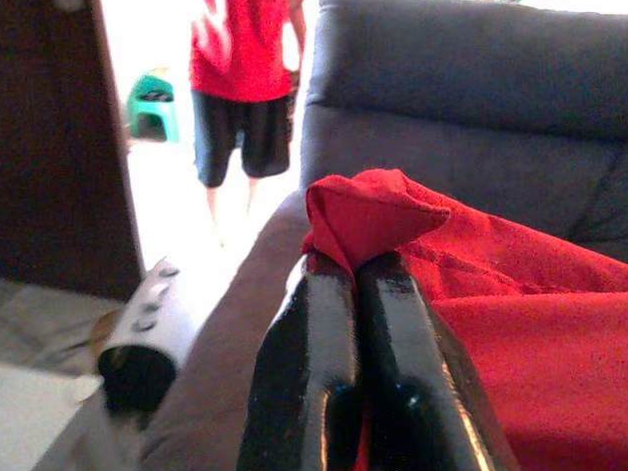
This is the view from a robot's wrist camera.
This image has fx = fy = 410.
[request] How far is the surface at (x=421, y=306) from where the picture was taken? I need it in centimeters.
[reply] 6.8
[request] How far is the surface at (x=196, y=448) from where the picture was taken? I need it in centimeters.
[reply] 34.5
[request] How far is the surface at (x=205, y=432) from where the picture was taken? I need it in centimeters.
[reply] 35.3
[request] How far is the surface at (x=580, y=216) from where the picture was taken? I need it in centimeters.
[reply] 77.2
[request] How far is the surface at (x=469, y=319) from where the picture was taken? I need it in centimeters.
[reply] 9.8
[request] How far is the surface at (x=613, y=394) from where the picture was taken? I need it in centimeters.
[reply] 9.0
